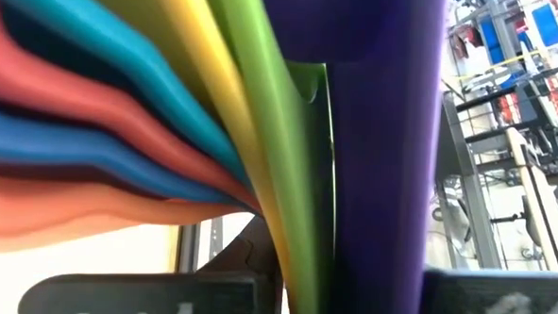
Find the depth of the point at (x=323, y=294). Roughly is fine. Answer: Around 7cm.
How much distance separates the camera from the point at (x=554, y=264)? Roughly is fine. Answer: Around 167cm.
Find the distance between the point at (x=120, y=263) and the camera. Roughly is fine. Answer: Around 30cm.
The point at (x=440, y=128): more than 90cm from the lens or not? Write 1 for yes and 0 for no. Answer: 1
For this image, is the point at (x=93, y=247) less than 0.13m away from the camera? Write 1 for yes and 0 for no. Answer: 0
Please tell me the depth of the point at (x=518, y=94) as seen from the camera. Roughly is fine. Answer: Around 230cm.
